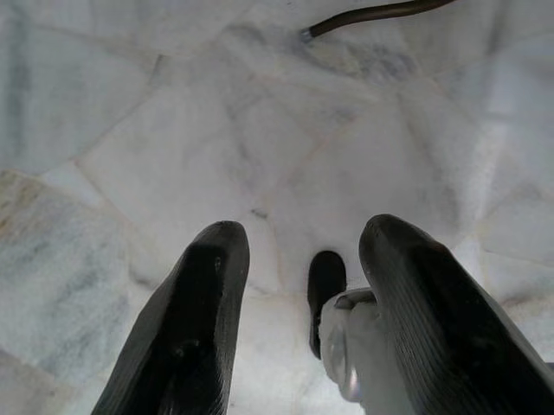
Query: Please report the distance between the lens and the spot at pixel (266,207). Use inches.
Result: 27.4 inches
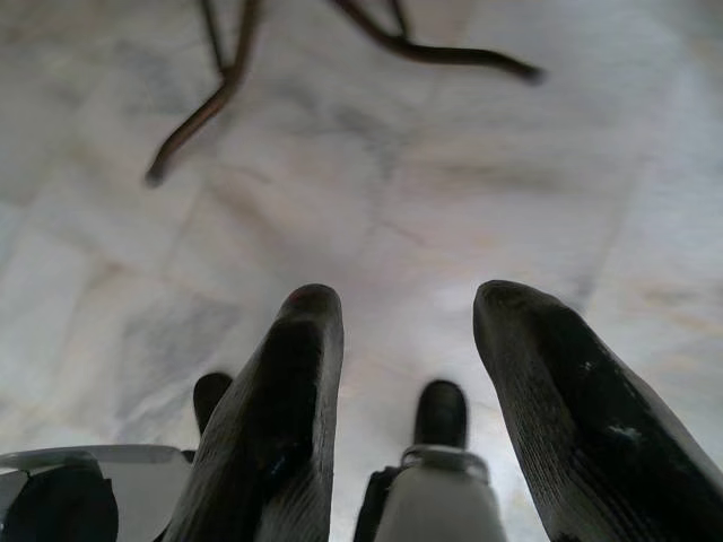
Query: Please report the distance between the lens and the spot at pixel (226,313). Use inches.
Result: 27.3 inches
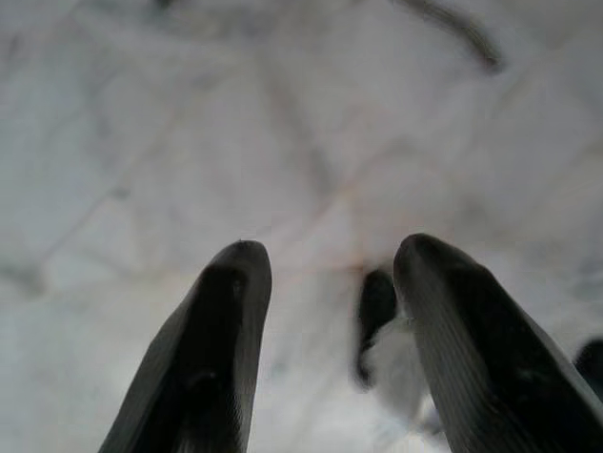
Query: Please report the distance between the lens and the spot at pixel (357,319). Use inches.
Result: 27.1 inches
